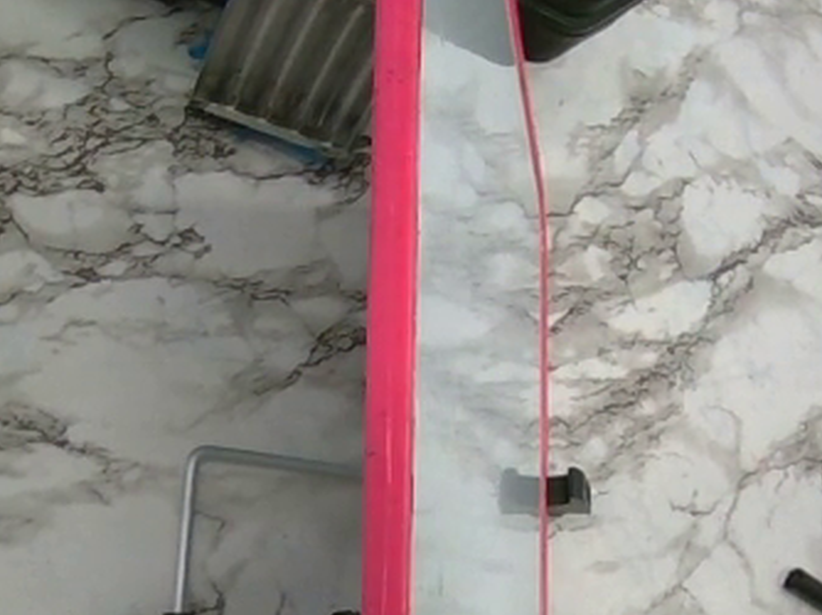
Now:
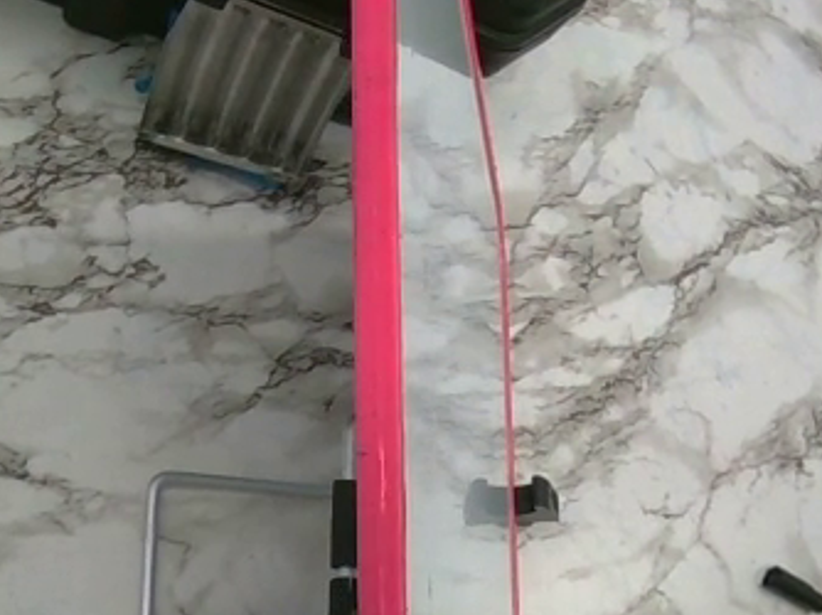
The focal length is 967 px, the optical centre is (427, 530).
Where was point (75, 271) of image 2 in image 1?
[120, 238]
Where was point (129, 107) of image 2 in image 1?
[181, 72]
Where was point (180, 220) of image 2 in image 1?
[228, 190]
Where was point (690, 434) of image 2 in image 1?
[720, 432]
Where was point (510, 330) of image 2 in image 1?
[549, 319]
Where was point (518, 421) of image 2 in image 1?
[553, 412]
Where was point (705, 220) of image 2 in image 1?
[744, 216]
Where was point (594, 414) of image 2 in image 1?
[627, 407]
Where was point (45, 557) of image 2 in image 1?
[81, 526]
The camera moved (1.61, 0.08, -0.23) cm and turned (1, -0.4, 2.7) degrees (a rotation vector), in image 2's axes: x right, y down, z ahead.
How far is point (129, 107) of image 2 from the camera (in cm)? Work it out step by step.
Same point in image 1: (181, 72)
Lens distortion: small
Without the rotation = (181, 72) rotated by (-1, 0.4, -2.7) degrees = (169, 105)
Parallax in x = 169 − 129 = 40 px
Pixels from centre = 169 − 427 = -258 px
Depth = (focal length × move right − pixels from centre × move ahead) / parallax = (967 × 1.61 − (-258) × (-0.23)) / 40 = (1556.87 − 59.34) / 40 = 1497.53 / 40 = 37.4 cm
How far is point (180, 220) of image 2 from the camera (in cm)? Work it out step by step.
Same point in image 1: (228, 190)
Lens distortion: small
Without the rotation = (228, 190) rotated by (-1, 0.4, -2.7) degrees = (221, 219)
Parallax in x = 221 − 180 = 41 px
Pixels from centre = 221 − 427 = -206 px
Depth = (focal length × move right − pixels from centre × move ahead) / parallax = (967 × 1.61 − (-206) × (-0.23)) / 41 = (1556.87 − 47.38) / 41 = 1509.49 / 41 = 36.8 cm
